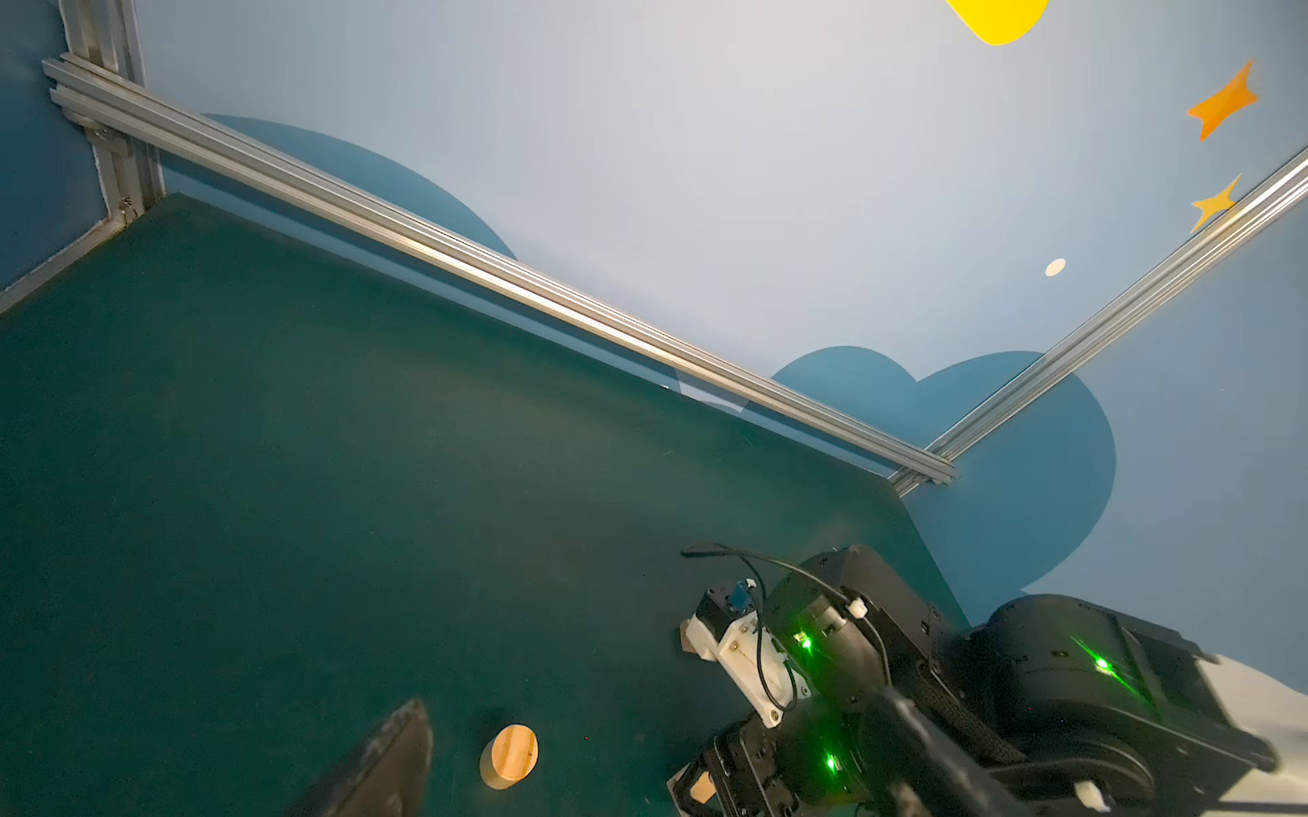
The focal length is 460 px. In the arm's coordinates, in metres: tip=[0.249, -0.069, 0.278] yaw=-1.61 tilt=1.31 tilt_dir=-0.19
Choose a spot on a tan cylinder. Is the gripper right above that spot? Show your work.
Tan cylinder: at (511, 753)
Spot straight below the gripper: below the picture
Error right in the picture ≈ 0.040 m
Error up in the picture ≈ 0.055 m
Picture right, in the arm's axes = (cos(yaw), sin(yaw)) = (cos(-1.61), sin(-1.61)) = (-0.039, -0.999)
Picture up, in the arm's axes = (-sin(yaw), cos(yaw)) = (0.999, -0.039)
Move = error right · picture right + error up · picture up = 0.040 · (-0.039, -0.999) + 0.055 · (0.999, -0.039) = (0.053, -0.042) m
New position = tip + move = (0.249, -0.069) + (0.053, -0.042) = (0.302, -0.111) m
Length of the move = √(0.053² + (-0.042)²) = 0.068 m
Lined up (within 0.02 m)? 0.068 ≥ 0.02, so no
